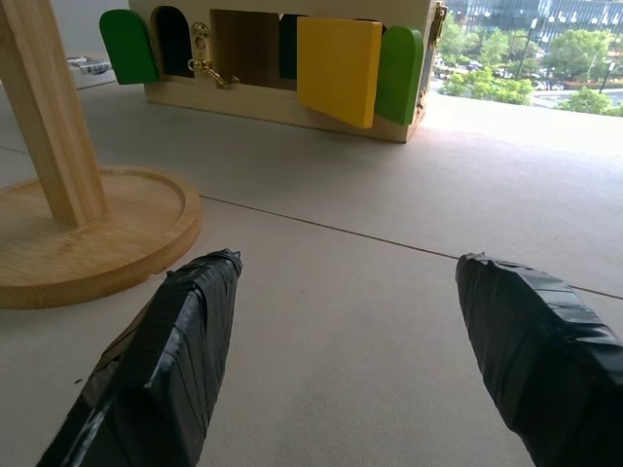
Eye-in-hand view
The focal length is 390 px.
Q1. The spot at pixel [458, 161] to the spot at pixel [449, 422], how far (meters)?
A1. 0.247 m

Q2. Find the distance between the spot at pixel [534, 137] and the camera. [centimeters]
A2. 39.4 cm

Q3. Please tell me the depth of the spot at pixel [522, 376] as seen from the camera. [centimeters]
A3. 7.1 cm

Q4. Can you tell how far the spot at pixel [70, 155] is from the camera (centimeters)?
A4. 18.2 cm

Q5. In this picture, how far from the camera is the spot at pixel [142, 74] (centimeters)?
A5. 40.0 cm

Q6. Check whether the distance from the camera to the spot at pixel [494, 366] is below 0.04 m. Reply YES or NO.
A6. NO

